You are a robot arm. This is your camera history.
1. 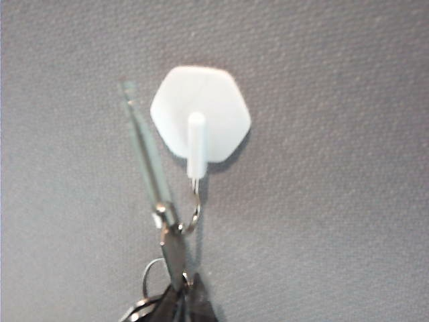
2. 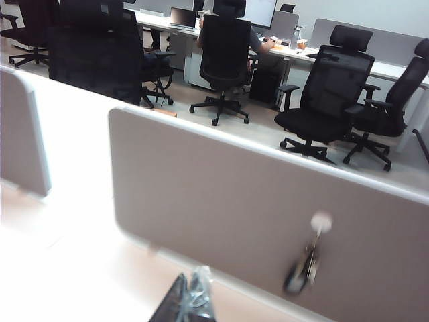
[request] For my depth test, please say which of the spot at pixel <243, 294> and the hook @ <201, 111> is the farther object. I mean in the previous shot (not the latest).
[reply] spot at pixel <243, 294>
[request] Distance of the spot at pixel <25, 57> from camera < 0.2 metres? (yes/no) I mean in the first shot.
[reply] yes
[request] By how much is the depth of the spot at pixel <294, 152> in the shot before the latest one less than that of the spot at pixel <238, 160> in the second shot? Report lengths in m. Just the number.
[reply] 0.397
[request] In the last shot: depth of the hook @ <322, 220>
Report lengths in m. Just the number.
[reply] 0.485
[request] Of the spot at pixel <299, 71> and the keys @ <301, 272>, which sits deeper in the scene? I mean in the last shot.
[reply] spot at pixel <299, 71>
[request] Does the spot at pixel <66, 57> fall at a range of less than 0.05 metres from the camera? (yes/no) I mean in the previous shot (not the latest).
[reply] no
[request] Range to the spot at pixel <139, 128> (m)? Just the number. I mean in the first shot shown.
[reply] 0.105
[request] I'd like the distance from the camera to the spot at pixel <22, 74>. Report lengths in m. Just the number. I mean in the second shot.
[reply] 0.640
